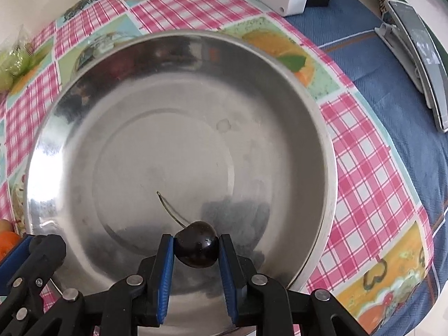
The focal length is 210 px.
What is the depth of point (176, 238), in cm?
11.8
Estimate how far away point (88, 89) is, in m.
0.16
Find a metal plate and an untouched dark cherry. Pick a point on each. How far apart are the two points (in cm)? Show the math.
Metal plate: pixel (193, 117), depth ≈ 15.5 cm
Untouched dark cherry: pixel (195, 244), depth ≈ 11.2 cm
Difference in the image plane ≈ 8.4 cm
Depth difference = 15.5 − 11.2 = 4.3 cm
Straight-line distance = √(difference in the image plane² + depth difference²) = √(8.4² + 4.3²) = 9.4 cm
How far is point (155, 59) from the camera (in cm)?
15.4
